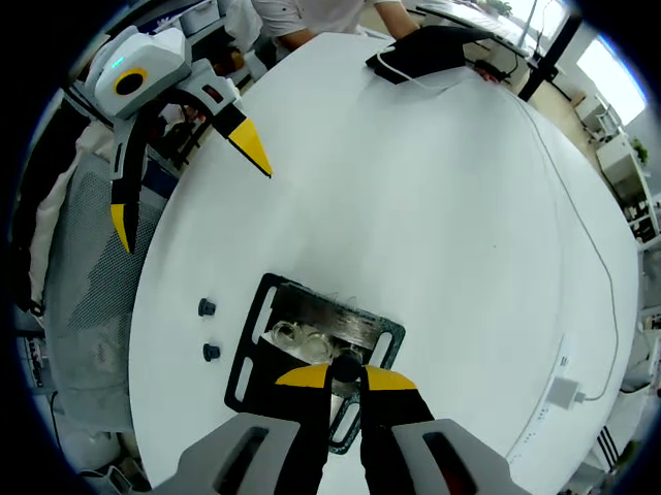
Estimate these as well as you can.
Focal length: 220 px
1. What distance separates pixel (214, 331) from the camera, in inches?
Close to 7.4 inches.
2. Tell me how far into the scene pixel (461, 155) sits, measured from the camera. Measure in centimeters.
Looks like 21.5 centimeters.
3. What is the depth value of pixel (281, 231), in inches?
Its depth is about 8.0 inches.
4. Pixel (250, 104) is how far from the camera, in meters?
Maybe 0.237 meters.
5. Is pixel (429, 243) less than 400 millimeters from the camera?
yes
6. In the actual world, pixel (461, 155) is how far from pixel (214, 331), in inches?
Close to 13.5 inches.
